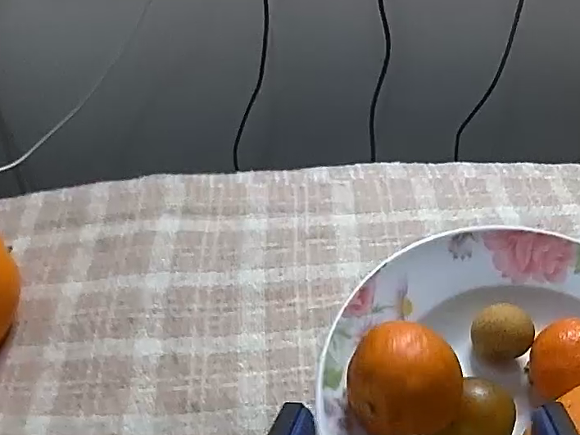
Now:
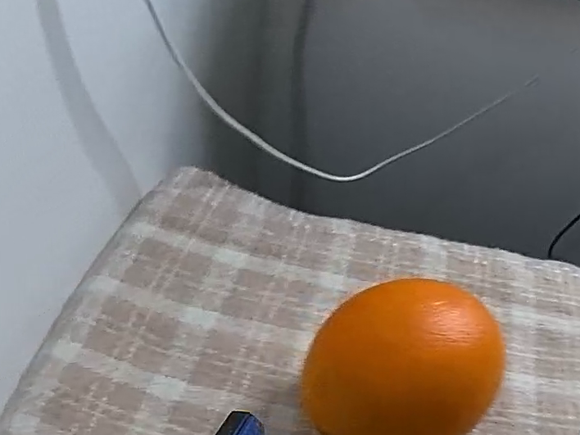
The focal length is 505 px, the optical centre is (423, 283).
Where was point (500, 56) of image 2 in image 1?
[116, 11]
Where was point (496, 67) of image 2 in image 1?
[117, 22]
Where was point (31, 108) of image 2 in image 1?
out of view
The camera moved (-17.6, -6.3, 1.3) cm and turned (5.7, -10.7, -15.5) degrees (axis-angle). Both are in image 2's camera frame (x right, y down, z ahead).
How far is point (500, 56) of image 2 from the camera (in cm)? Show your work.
Same point in image 1: (116, 11)
Lens distortion: too large to triangulate
Estimated depth: about 34.3 cm
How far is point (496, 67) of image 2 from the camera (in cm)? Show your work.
Same point in image 1: (117, 22)
Lens distortion: too large to triangulate
Estimated depth: about 35.0 cm
